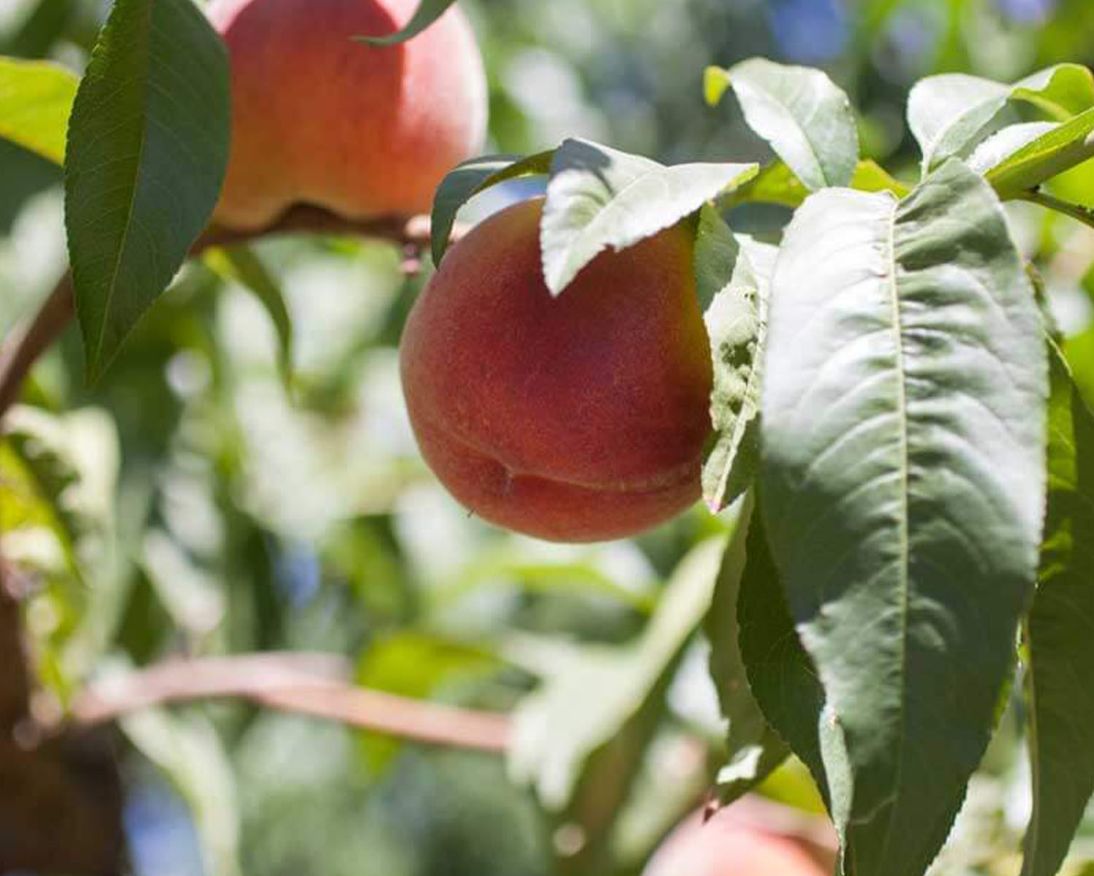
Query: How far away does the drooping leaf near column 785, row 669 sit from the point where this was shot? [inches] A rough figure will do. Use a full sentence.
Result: The z-distance from the camera to the drooping leaf near column 785, row 669 is 20 inches.
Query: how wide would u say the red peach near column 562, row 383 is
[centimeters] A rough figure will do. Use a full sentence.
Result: In reality, the red peach near column 562, row 383 is 7 centimeters wide.
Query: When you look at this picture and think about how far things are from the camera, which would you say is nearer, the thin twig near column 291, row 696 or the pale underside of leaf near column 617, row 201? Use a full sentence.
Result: Checking the thin twig near column 291, row 696 against the pale underside of leaf near column 617, row 201, the one with less depth is the pale underside of leaf.
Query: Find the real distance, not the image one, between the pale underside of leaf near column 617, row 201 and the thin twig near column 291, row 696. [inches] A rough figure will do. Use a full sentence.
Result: The straight-line distance between the pale underside of leaf near column 617, row 201 and the thin twig near column 291, row 696 is 19 inches.
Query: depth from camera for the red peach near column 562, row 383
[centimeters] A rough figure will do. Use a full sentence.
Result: In this image, the depth of the red peach near column 562, row 383 is roughly 53 centimeters.
